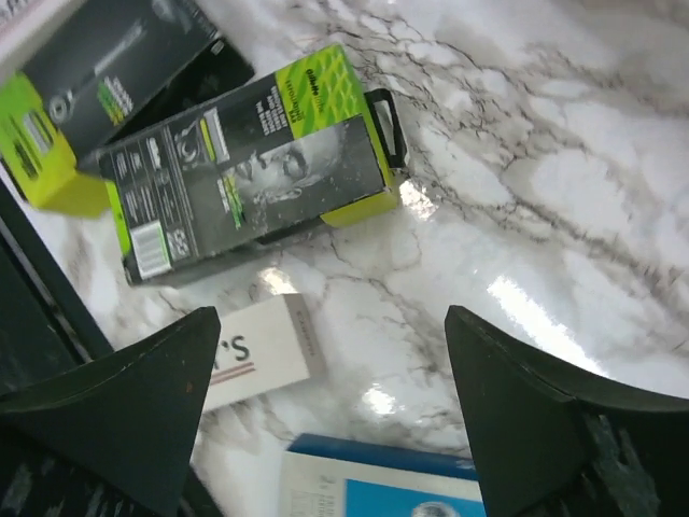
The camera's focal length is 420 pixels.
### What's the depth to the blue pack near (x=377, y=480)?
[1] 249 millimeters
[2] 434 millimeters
1

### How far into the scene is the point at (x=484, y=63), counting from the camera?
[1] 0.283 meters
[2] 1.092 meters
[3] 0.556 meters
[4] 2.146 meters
1

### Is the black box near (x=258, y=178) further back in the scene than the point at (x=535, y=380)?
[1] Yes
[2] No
1

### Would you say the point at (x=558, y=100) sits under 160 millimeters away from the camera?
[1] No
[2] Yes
1

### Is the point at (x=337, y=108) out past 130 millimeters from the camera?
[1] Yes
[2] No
1

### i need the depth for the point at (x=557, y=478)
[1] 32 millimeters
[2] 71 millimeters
2

